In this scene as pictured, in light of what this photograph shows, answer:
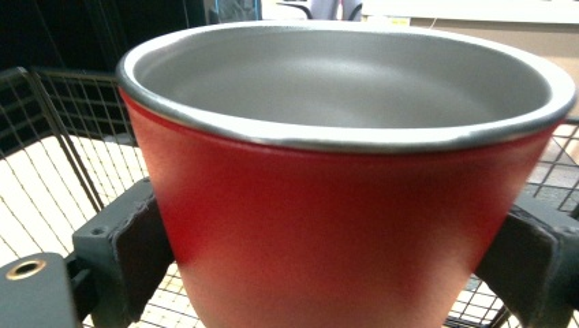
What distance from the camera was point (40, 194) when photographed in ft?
1.173

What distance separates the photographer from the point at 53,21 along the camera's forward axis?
102.6 cm

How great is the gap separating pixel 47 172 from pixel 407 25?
4.130 ft

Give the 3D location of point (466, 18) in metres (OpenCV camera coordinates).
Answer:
(0.677, -0.554, 1.123)

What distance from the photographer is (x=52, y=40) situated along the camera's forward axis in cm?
103.2

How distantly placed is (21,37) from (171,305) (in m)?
1.174

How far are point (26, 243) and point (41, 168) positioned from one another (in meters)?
0.164

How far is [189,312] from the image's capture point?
22.7 centimetres

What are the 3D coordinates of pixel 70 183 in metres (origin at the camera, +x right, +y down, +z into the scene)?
(-0.280, 0.026, 0.377)

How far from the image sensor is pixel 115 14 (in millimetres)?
1157

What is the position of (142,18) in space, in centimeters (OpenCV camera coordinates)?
(-57.3, -57.0, 115.6)

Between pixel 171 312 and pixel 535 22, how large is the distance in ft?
4.813

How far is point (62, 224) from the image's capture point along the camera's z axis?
0.316m

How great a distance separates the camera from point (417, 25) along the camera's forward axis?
1180 mm

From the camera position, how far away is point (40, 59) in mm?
1008

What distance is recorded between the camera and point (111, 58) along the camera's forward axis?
1211 mm
